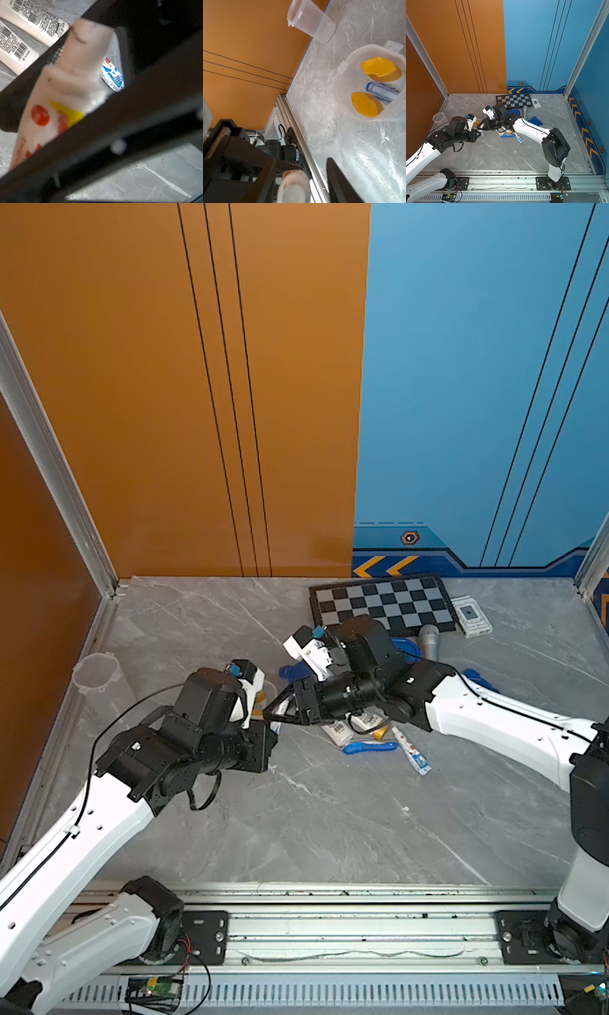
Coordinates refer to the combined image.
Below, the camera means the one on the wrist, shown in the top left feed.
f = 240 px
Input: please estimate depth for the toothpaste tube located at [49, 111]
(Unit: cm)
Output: The depth is 7.3 cm.
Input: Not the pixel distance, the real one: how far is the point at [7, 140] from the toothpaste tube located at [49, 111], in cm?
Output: approx 22.6 cm
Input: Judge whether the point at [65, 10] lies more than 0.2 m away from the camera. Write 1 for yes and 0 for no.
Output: 1
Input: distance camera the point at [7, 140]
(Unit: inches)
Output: Close to 10.8 in.
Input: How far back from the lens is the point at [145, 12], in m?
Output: 0.102 m.
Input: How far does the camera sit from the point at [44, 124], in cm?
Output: Maybe 7.1 cm.
